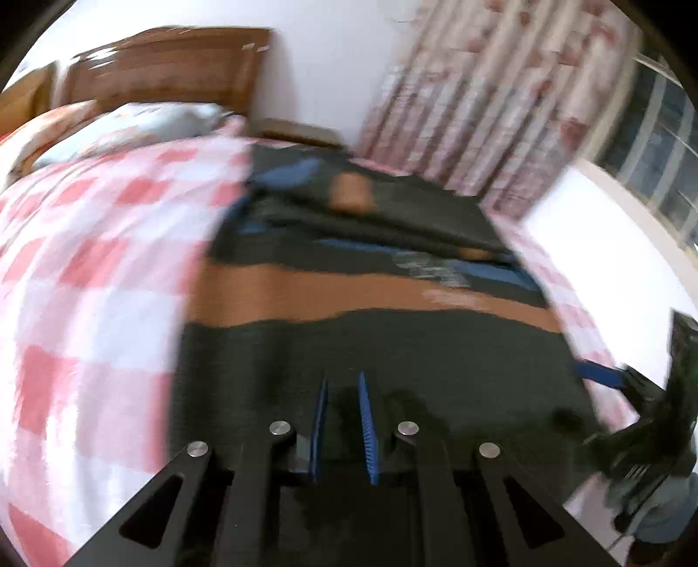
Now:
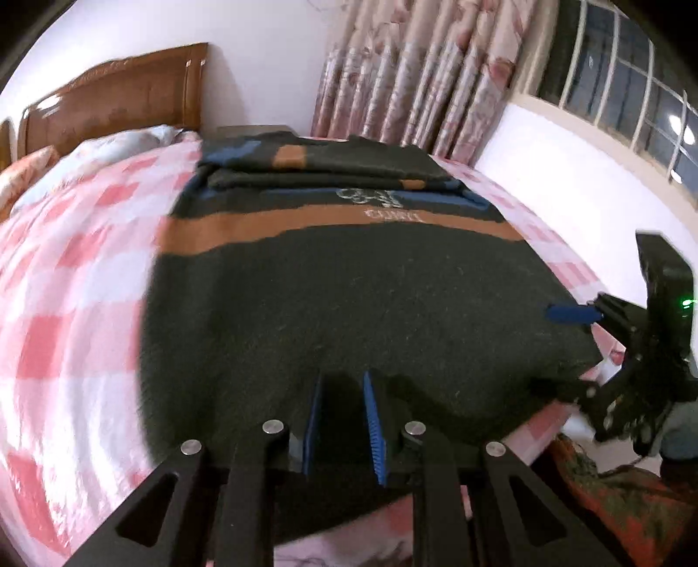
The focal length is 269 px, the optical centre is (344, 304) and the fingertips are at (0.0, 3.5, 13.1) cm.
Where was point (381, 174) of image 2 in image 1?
[444, 238]
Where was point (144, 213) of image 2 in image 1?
[172, 232]
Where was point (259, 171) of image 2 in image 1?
[312, 207]
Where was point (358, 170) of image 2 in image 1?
[422, 229]
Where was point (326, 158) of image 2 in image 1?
[390, 206]
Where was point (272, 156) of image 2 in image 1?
[329, 189]
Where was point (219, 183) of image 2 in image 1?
[266, 217]
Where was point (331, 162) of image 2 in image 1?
[395, 214]
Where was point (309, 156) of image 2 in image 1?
[371, 199]
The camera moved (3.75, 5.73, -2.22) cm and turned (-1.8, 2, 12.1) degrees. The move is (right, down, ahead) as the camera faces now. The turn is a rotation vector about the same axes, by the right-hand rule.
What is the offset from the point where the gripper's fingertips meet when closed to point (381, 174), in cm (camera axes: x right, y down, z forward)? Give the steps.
In image 1: (444, 238)
Lens distortion: too large to triangulate
Estimated depth ≈ 30.5 cm
Right of the camera ≈ 4.6 cm
Down from the camera ≈ -16.2 cm
Offset = (right, down, depth) - fingertips = (4.6, -16.2, 30.5) - (0.0, 3.5, 13.1) = (4.6, -19.7, 17.4) cm
Between the fingers? no
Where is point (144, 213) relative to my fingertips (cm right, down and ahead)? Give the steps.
In image 1: (172, 232)
Lens distortion: too large to triangulate
Estimated depth ≈ 20.3 cm
Right of the camera ≈ -20.1 cm
Down from the camera ≈ -9.1 cm
Offset = (right, down, depth) - fingertips = (-20.1, -9.1, 20.3) - (0.0, 3.5, 13.1) = (-20.1, -12.6, 7.2) cm
Between the fingers? no
